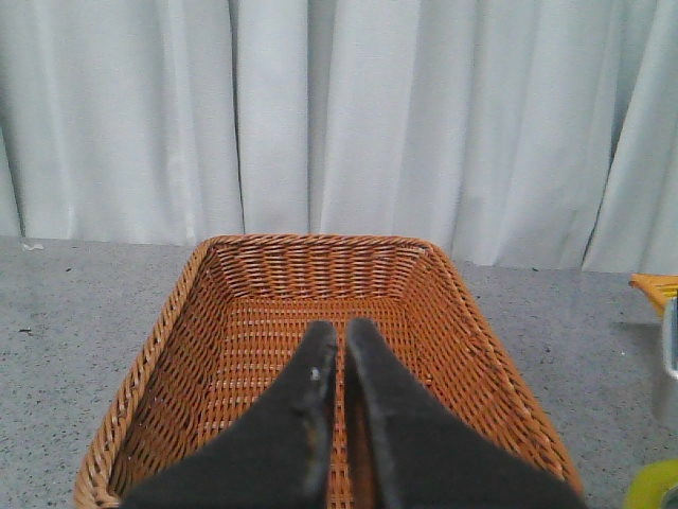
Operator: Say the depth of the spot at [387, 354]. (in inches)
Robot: 3.6 inches
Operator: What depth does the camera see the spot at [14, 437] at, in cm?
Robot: 35.2 centimetres
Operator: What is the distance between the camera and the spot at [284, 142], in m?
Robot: 0.601 metres
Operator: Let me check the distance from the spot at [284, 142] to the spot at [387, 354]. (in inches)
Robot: 20.8 inches
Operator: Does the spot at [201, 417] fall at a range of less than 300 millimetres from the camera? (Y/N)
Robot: N
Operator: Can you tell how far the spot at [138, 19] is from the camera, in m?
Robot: 0.563 metres
